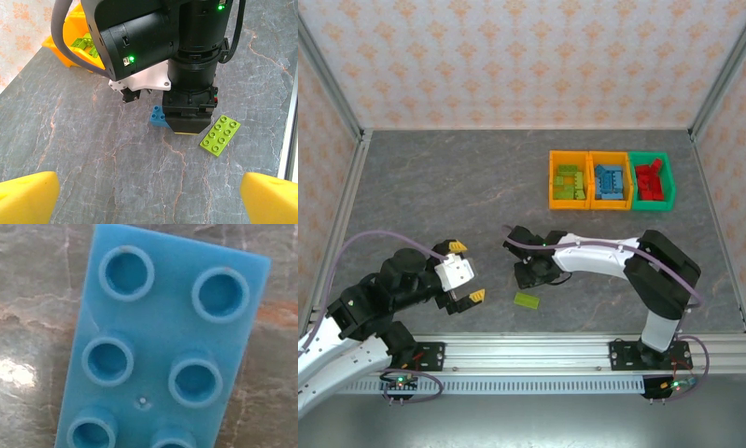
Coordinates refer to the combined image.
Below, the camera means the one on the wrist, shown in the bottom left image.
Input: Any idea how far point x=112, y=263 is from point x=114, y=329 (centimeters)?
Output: 1.2 centimeters.
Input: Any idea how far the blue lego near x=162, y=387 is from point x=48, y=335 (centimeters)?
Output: 3.6 centimeters.
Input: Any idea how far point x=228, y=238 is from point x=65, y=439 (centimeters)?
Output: 5.5 centimeters.
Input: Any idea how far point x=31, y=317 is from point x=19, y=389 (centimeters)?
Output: 2.0 centimeters.
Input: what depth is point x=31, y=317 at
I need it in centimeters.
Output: 9.1 centimeters.
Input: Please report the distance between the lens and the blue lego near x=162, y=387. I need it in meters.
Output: 0.071 meters.
